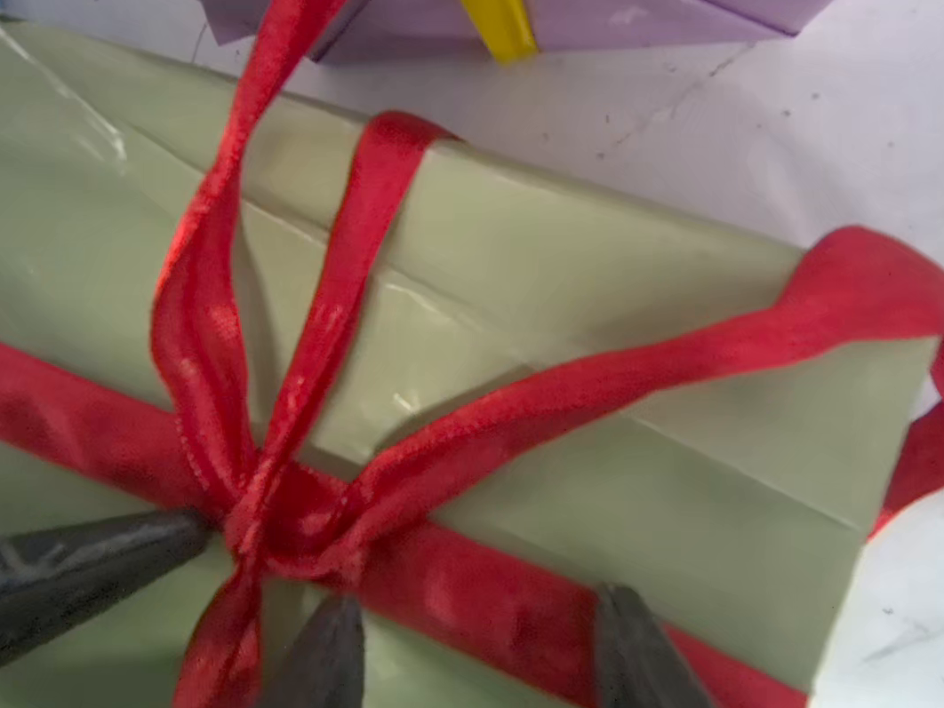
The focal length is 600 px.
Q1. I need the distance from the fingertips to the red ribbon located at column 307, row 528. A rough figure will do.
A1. 3 cm

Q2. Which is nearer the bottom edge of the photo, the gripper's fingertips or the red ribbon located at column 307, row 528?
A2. the gripper's fingertips

